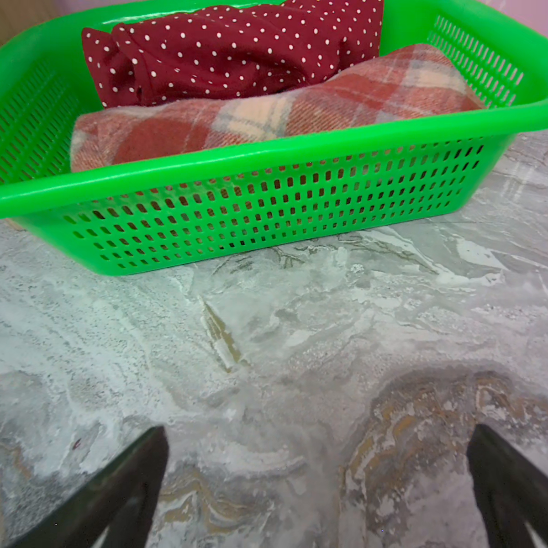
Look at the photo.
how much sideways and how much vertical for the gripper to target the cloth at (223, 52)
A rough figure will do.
left: 75 mm and up: 123 mm
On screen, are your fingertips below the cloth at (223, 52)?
yes
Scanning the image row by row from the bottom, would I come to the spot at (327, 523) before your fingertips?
yes
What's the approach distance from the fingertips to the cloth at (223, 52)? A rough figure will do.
231 mm
